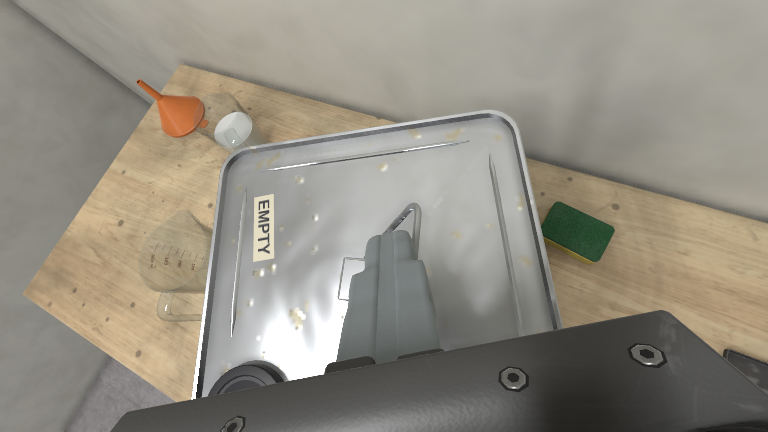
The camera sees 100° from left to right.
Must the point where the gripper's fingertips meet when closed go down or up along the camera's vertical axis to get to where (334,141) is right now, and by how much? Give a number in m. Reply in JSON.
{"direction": "up", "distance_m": 0.074}

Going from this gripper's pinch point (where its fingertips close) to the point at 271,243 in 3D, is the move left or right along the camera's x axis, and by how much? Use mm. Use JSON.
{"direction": "left", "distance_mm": 85}

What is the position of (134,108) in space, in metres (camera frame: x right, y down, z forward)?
(-1.035, -0.446, 1.347)

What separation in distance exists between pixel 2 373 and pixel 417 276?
1941 mm

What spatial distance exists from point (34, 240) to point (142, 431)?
1.674 meters

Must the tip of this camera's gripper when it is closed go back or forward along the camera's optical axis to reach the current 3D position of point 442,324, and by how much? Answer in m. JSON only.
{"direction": "forward", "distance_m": 0.043}

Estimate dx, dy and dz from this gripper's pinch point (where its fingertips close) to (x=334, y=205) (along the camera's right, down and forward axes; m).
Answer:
(-0.040, -0.024, 0.082)

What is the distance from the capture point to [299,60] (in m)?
0.620

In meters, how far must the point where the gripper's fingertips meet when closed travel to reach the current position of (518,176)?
0.114

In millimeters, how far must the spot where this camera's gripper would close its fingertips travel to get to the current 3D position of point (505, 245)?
87

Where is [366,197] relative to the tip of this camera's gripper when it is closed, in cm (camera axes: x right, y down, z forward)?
(-1.6, -3.0, 7.9)

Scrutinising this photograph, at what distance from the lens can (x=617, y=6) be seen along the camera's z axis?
12.26 inches

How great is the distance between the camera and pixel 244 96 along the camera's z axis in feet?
2.552

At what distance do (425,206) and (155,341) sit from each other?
660 mm

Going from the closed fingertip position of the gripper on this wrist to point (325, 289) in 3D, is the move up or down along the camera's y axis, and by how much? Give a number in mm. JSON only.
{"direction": "down", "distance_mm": 32}

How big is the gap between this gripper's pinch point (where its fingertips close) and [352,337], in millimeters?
65

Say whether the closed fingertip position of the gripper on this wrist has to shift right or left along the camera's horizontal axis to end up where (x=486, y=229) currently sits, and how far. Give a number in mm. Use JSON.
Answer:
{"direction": "right", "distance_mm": 62}

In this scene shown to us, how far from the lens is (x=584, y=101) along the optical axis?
0.431m

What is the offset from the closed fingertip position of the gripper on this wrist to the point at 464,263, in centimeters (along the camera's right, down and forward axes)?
(4.7, 1.3, 5.2)

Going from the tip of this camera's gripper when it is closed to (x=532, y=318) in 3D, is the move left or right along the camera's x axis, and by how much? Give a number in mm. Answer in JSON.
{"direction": "right", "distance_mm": 82}
